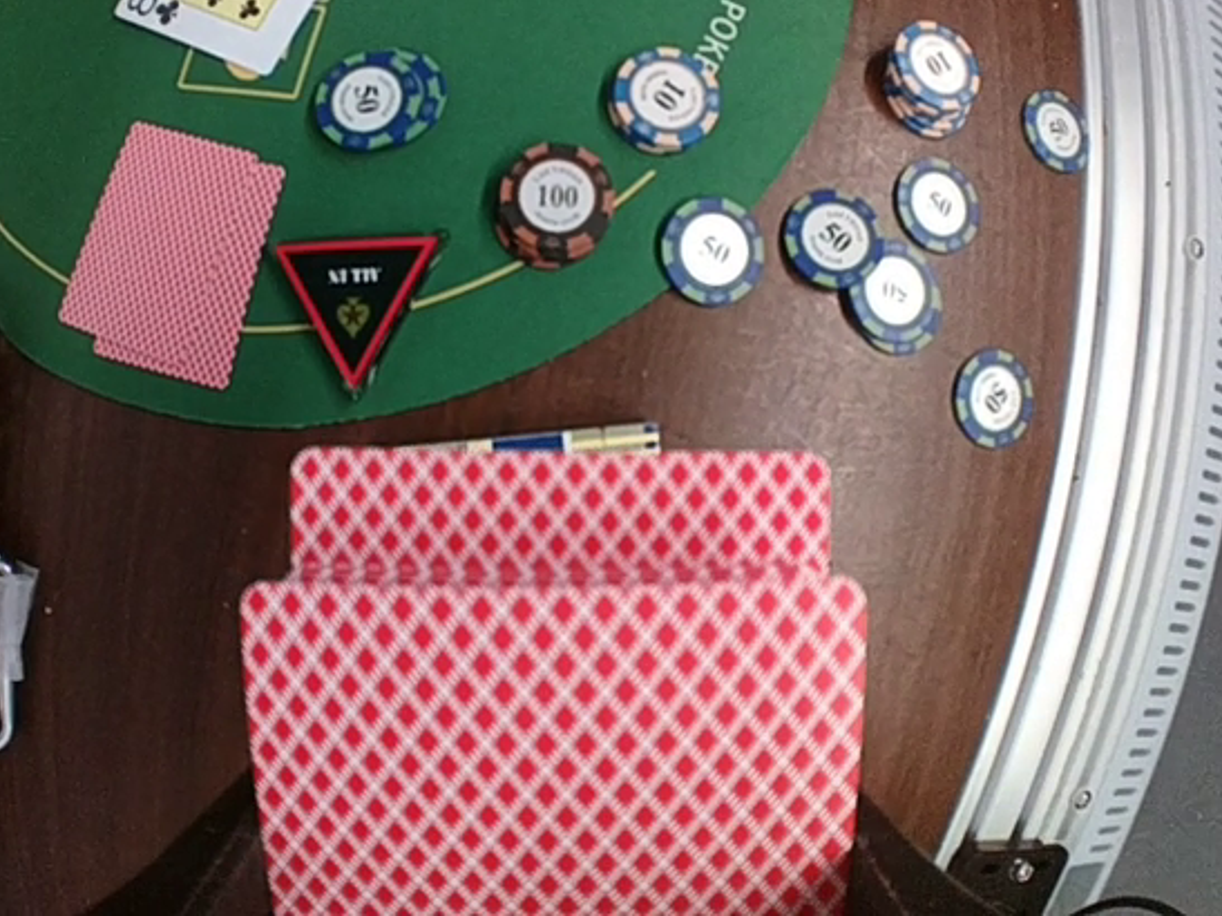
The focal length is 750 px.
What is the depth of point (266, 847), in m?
0.068
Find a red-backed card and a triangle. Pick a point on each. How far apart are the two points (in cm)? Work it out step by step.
Red-backed card: at (376, 514), depth: about 8.3 cm
Triangle: at (356, 284), depth: about 25.8 cm
Difference in the image plane: about 7.1 cm
Depth difference = 25.8 - 8.3 = 17.5 cm
Straight-line distance = sqrt(difference in the image plane^2 + depth difference^2) = sqrt(7.1^2 + 17.5^2) = 18.9 cm
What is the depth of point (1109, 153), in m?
0.270
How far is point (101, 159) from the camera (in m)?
0.268
